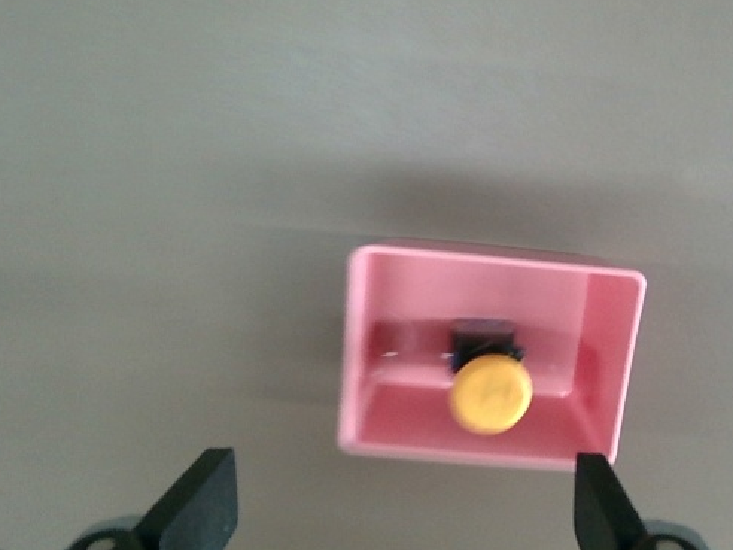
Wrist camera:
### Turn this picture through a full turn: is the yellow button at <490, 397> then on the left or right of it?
Right

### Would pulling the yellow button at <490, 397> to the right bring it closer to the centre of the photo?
No

